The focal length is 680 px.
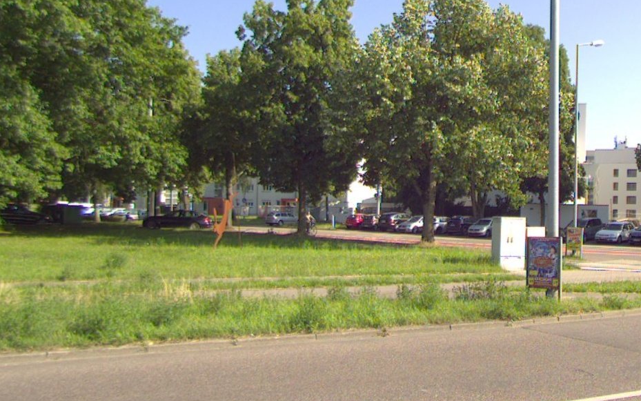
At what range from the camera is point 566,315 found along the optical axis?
33.4ft

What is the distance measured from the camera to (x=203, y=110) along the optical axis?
4516 cm

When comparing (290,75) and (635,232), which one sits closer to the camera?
(290,75)

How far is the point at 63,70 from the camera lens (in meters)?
36.1

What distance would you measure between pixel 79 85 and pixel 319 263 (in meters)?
21.3

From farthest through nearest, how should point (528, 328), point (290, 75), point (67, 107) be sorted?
point (290, 75)
point (67, 107)
point (528, 328)

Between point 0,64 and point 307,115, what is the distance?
47.4ft

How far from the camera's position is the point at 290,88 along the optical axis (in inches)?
1515

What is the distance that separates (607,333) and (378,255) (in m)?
13.5

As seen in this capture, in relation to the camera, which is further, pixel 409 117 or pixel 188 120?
pixel 188 120

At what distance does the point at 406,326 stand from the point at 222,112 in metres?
31.7

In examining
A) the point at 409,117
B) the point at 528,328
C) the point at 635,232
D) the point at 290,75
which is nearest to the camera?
the point at 528,328

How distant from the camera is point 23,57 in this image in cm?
3621

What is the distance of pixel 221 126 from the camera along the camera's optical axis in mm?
41299

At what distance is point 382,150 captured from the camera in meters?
33.5

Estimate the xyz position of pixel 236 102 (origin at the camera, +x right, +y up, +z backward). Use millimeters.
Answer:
(-4334, 5030, -37651)

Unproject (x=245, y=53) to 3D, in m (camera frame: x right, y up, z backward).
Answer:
(-3.69, 7.31, -36.46)

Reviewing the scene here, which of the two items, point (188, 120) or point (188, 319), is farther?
point (188, 120)

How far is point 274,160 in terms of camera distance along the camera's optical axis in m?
37.2

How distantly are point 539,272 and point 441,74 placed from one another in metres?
16.3

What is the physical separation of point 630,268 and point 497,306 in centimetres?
1186

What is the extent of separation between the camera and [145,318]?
9.12 meters

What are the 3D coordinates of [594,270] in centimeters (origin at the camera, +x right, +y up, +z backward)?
(809, -199, -1912)
